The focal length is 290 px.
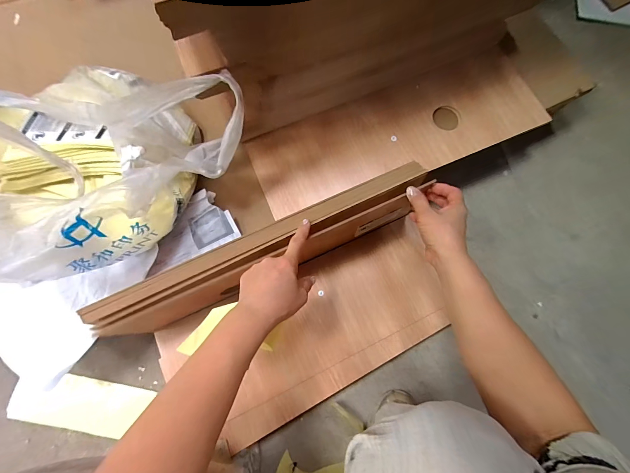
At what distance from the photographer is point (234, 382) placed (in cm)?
27.3

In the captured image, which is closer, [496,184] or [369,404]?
[369,404]

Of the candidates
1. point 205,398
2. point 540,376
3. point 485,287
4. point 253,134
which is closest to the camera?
point 205,398

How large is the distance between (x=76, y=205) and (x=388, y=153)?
468 millimetres

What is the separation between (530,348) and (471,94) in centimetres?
47.6

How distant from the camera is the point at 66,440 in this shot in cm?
54.0

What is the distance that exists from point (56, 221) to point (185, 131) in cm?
24.6

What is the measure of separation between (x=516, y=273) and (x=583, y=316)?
5.60 inches

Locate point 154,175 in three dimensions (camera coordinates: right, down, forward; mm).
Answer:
(-207, -78, 376)

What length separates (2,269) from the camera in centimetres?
34.3

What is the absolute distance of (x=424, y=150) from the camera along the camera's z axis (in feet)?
1.724

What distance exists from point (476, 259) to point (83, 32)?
0.970 metres

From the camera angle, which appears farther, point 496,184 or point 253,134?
point 496,184

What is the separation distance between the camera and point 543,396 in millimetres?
264

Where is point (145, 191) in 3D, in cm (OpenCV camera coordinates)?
(-21.7, -5.8, 37.2)

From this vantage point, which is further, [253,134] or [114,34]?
[114,34]

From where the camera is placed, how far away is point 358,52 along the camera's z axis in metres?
0.452

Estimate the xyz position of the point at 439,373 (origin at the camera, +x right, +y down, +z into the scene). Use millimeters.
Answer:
(233, 257, 547)

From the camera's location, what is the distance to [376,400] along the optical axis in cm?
53.4

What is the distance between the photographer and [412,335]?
53.8 cm

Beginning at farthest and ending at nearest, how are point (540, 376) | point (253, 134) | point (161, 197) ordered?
point (253, 134) → point (161, 197) → point (540, 376)

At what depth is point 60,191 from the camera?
45.5 cm

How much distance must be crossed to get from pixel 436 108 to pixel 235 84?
0.383m
